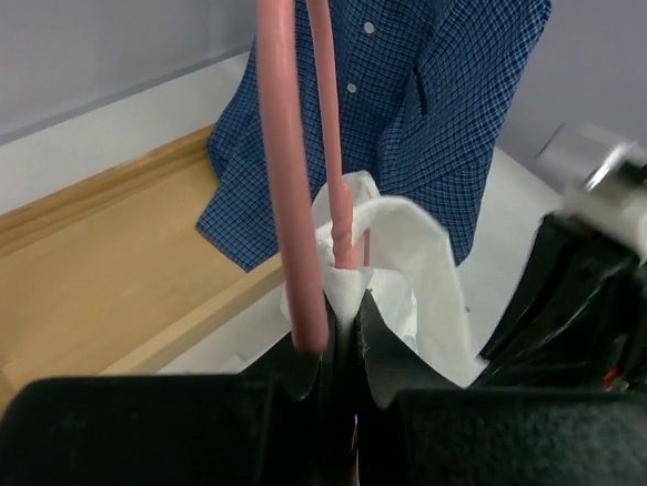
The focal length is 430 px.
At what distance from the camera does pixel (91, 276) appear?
51.7 cm

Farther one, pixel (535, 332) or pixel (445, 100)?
Pixel (445, 100)

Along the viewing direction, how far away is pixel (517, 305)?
26.6 cm

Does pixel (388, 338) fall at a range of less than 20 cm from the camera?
Yes

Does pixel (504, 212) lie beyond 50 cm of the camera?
Yes

